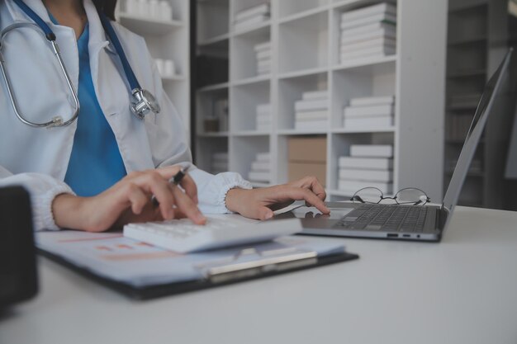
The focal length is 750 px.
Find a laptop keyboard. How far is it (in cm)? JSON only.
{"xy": [386, 218], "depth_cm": 97.7}
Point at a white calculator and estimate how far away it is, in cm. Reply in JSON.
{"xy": [208, 233], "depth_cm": 63.5}
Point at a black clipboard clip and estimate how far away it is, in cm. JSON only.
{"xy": [256, 263], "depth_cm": 64.9}
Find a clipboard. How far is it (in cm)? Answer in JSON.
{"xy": [216, 271], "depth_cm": 62.0}
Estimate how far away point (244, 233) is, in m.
0.66
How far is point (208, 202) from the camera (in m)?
1.07
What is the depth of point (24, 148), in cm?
105.9
